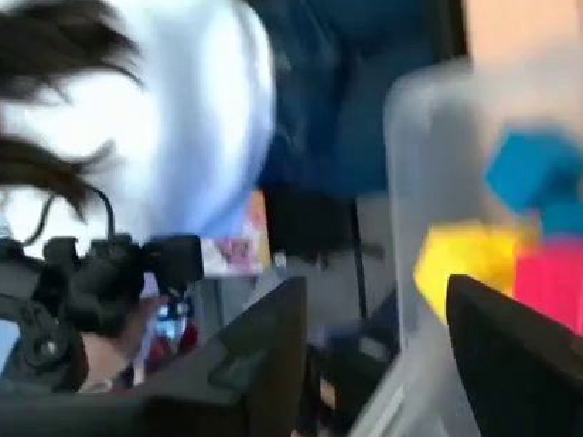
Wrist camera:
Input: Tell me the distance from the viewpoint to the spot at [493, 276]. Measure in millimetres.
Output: The spot at [493, 276] has a depth from the camera of 192 mm.
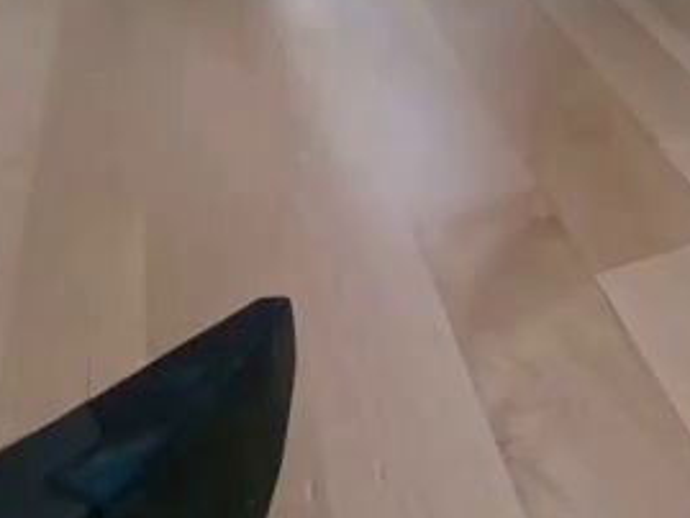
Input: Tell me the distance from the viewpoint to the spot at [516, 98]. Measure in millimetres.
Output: The spot at [516, 98] has a depth from the camera of 333 mm.
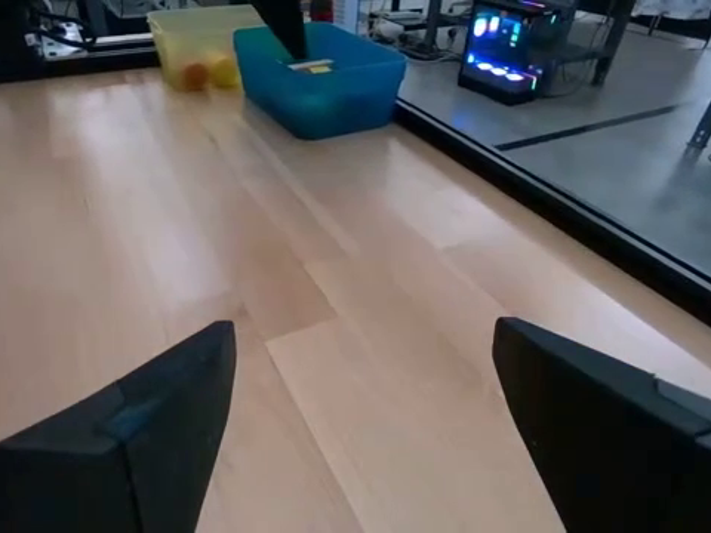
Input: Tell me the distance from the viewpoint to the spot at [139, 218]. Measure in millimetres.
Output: The spot at [139, 218] has a depth from the camera of 349 mm.
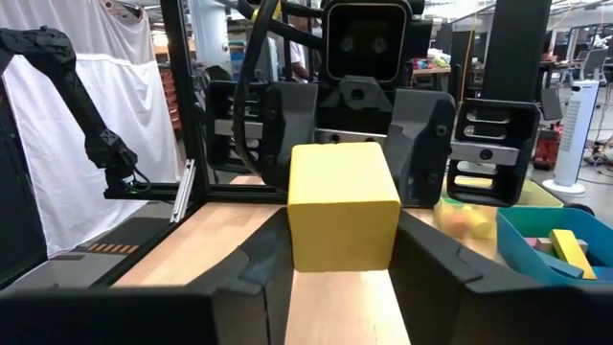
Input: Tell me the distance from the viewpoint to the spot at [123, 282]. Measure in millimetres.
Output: The spot at [123, 282] has a depth from the camera of 494 mm.
